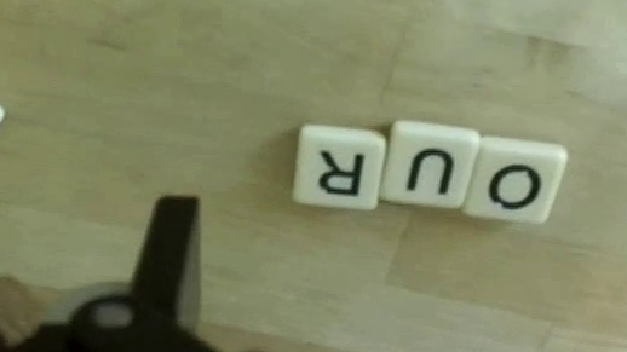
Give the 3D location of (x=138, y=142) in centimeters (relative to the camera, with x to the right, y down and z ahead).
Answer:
(-3.9, -0.8, 19.5)

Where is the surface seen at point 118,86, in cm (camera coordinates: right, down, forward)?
(-4.2, -1.9, 18.7)

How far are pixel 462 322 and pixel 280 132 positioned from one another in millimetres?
69

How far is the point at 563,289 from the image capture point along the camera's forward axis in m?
0.215

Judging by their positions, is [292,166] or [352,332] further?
[352,332]

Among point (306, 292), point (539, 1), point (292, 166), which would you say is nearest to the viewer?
point (539, 1)

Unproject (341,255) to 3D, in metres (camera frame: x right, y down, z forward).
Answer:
(0.007, 0.019, 0.211)

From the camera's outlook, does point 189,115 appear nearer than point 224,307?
Yes

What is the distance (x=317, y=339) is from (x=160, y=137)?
2.70 inches

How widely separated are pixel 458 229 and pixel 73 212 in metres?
0.089

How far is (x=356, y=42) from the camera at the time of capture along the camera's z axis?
0.593ft

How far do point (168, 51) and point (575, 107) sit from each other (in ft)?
0.280

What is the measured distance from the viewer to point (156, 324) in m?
0.114

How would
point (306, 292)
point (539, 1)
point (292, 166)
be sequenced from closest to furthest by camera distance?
point (539, 1)
point (292, 166)
point (306, 292)

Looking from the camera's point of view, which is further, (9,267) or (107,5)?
(9,267)

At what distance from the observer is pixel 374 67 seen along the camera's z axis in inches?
7.23

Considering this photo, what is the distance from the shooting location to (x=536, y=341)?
224 mm

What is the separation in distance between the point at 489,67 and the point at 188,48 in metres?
0.062

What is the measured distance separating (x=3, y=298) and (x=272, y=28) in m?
0.101

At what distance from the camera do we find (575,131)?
0.191 metres

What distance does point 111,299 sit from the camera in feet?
0.383

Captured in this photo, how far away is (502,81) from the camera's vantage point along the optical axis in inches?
7.28

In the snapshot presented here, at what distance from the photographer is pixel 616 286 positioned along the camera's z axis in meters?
0.214
